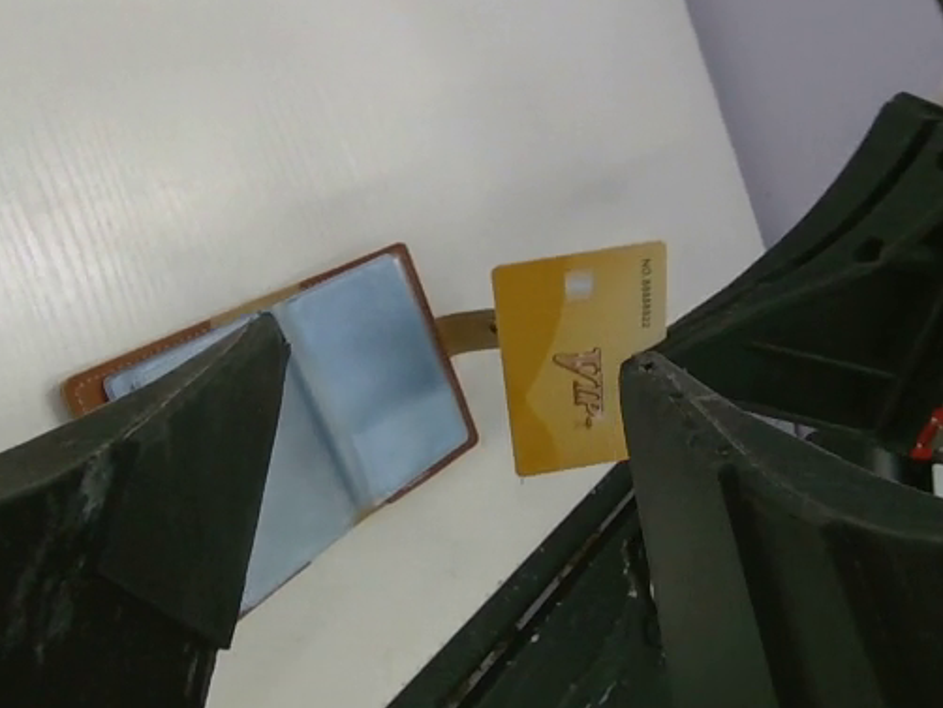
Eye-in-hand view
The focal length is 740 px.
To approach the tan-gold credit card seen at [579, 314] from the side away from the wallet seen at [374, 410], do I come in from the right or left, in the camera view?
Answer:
Right
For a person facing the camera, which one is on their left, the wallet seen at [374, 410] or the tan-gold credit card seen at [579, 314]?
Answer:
The tan-gold credit card
